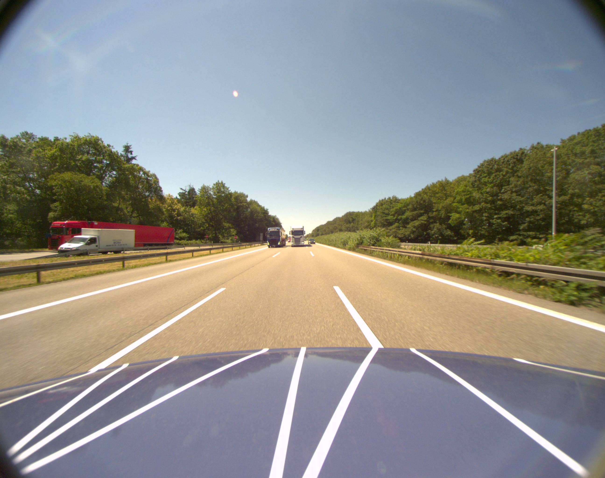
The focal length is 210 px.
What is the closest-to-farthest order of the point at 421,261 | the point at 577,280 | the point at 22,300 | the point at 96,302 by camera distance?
1. the point at 577,280
2. the point at 96,302
3. the point at 22,300
4. the point at 421,261

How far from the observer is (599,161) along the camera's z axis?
34.7 meters

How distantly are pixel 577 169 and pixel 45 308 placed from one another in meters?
63.9

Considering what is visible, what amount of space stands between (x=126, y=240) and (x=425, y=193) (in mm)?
73811

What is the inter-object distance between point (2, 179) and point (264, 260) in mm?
34381

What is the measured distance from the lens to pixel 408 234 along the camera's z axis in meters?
70.4

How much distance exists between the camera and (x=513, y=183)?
4409cm

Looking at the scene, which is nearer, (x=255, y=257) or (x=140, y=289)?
(x=140, y=289)

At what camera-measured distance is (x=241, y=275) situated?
31.9ft

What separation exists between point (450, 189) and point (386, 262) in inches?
2367

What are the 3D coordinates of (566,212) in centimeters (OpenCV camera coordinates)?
(4483, -484, 3618)

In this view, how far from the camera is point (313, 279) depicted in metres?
8.57

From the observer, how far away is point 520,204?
40797 mm

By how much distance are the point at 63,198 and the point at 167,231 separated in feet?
44.7

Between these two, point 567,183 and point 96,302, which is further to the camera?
point 567,183

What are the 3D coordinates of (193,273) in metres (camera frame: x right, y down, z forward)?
(-5.56, 1.63, 10.73)

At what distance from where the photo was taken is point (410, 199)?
2710 inches

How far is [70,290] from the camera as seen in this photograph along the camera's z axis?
7.66m

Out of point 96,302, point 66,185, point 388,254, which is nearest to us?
point 96,302

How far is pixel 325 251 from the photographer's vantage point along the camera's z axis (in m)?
24.4

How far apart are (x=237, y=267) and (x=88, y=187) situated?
33.9 meters

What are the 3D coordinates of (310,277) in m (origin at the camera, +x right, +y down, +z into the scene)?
(0.27, 1.52, 9.03)

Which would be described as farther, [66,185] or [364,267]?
[66,185]
